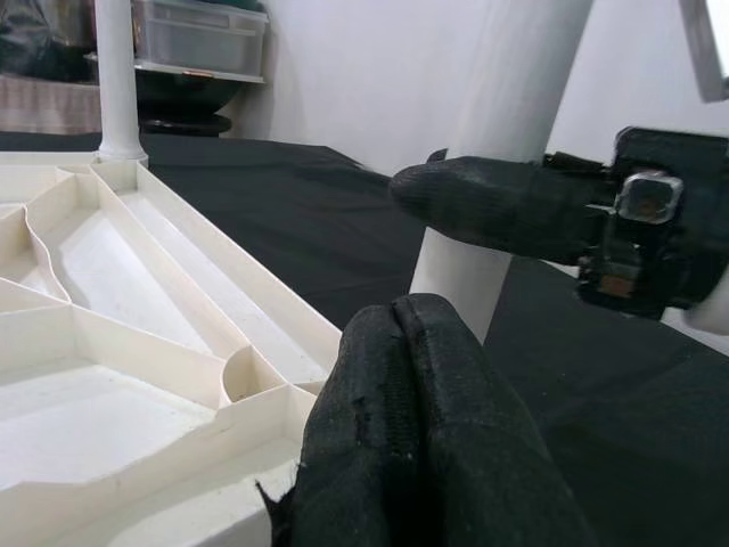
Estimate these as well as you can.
What's the camera depth reading for the spot at pixel [576, 369]?

364 millimetres

What's the camera depth reading for the spot at pixel [491, 147]?

157 millimetres

What's the camera depth reading for the spot at pixel [317, 287]?

400 millimetres

What's the camera depth reading for the spot at pixel [202, 222]?

380 millimetres

What's the camera depth reading for the spot at pixel [388, 119]?

841 millimetres

